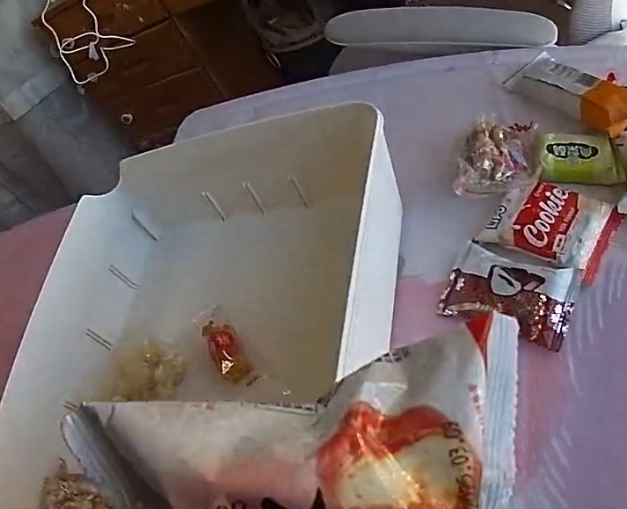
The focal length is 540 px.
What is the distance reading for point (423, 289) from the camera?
1.118 feet

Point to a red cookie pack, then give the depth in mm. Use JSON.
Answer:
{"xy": [550, 225], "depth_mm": 316}

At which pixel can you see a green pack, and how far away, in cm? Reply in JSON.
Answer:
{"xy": [577, 155], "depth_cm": 34.4}

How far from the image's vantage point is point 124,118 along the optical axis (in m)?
1.426

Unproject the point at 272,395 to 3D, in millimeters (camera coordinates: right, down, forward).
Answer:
(-26, 88, 331)

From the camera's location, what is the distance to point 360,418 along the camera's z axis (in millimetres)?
104

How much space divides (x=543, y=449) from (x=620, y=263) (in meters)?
0.132

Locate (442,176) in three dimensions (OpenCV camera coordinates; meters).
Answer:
(0.095, -0.061, 0.394)

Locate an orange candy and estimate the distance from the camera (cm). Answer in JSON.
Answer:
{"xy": [229, 352], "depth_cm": 34.9}

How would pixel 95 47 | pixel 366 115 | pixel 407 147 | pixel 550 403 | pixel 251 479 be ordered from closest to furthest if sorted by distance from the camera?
pixel 251 479
pixel 550 403
pixel 366 115
pixel 407 147
pixel 95 47

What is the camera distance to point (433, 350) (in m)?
0.119

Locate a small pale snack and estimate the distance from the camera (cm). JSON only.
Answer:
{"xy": [150, 370], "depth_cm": 35.5}

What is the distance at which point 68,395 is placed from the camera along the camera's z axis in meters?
0.360

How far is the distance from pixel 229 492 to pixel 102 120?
1588 mm

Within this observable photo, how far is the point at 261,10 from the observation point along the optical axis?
1515 millimetres

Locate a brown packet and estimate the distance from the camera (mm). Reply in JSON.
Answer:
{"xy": [511, 300], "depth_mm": 296}

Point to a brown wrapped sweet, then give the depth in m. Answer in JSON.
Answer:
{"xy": [71, 506], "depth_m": 0.301}

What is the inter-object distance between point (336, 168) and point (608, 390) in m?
0.234

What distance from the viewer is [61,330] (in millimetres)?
367

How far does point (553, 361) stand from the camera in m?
0.280

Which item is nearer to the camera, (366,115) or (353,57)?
(366,115)

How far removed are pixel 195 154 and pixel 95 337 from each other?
0.527ft

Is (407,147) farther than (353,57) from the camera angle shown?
No
